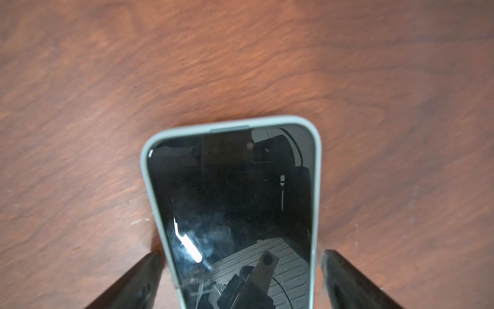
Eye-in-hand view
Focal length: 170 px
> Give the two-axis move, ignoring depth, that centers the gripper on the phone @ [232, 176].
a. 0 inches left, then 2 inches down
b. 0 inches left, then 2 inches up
b
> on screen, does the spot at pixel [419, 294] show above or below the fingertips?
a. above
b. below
b
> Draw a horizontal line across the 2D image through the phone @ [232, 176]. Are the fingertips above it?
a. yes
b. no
b
